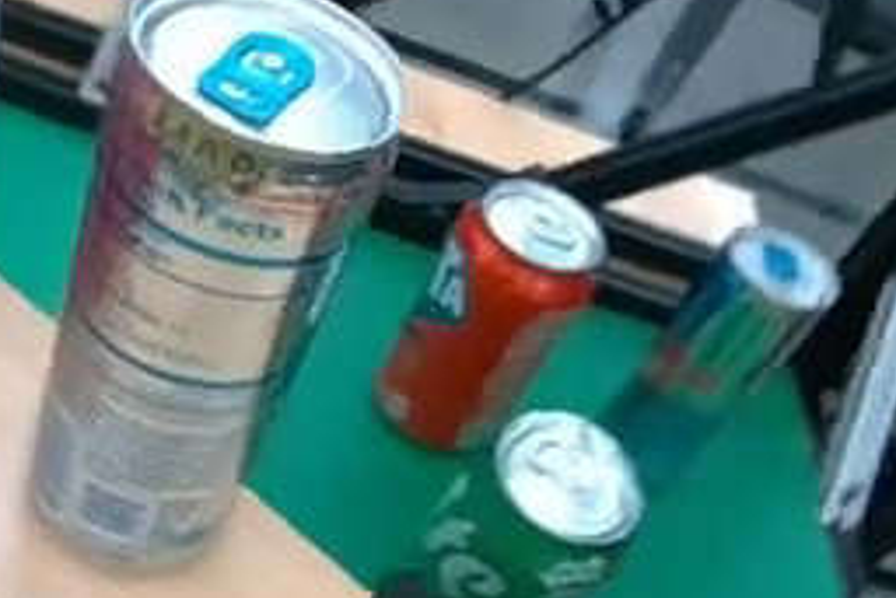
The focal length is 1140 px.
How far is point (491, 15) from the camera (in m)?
2.73
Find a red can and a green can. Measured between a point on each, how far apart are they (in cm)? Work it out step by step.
Red can: at (519, 257), depth ≈ 46.2 cm
Green can: at (537, 519), depth ≈ 37.2 cm
Gap in the image plane ≈ 10.2 cm
Depth gap = 46.2 - 37.2 = 9.0 cm
Distance = √(gap in the image plane² + depth gap²) = √(10.2² + 9.0²) = 13.6 cm
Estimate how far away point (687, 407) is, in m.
0.53
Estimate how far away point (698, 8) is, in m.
2.16
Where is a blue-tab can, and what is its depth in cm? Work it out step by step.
Pixel: (771, 285)
Edges: (673, 318), (752, 387)
Size in the image = √((752 - 673)² + (387 - 318)²) = 105 px
Physical size ≈ 4.7 cm
Depth = focal length × physical size / size in the image = 1140 × 4.7 / 105 = 51.0 cm
